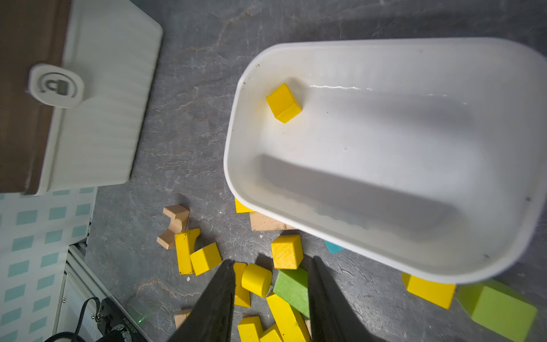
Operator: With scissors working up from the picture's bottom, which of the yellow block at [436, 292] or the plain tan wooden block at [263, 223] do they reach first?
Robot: The yellow block
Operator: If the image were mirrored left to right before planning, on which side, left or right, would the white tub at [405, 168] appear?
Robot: Left
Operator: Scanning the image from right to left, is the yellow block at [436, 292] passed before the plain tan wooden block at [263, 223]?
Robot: Yes
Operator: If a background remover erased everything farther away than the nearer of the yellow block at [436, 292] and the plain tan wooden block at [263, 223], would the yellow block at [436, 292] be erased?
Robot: No
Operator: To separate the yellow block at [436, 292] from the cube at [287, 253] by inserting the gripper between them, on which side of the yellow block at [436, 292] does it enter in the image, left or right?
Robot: Left
